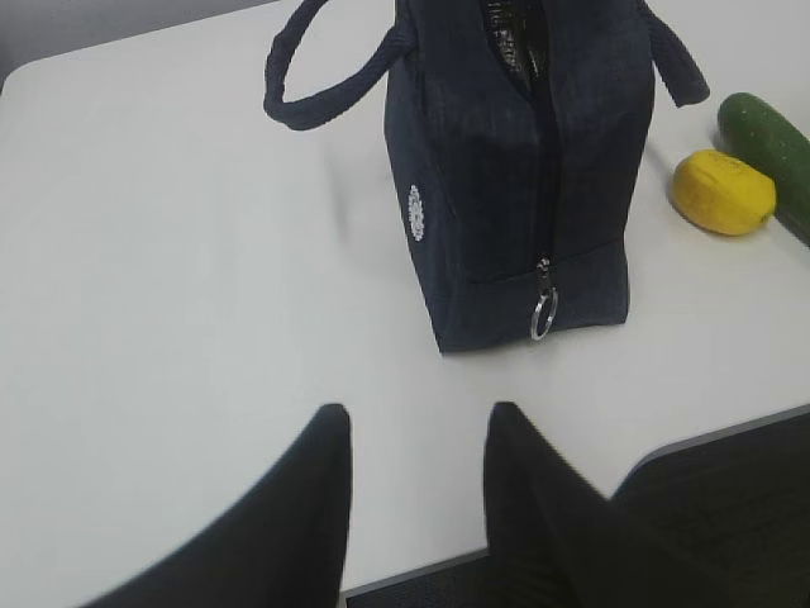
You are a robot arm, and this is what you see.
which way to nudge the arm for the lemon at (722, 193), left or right right
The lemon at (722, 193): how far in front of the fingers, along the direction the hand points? 33.8 centimeters
